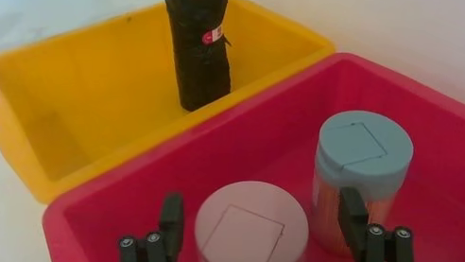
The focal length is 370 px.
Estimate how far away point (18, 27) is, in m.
0.491
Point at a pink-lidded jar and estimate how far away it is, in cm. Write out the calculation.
Location: (249, 236)
Endpoints: (194, 233), (308, 226)
Size in the image = sqrt((308 - 194)^2 + (233 - 226)^2) = 114 px
True size ≈ 4.9 cm
Depth = focal length * true size / size in the image = 370 * 4.9 / 114 = 15.9 cm
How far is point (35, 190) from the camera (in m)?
0.198
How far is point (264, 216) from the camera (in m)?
0.164
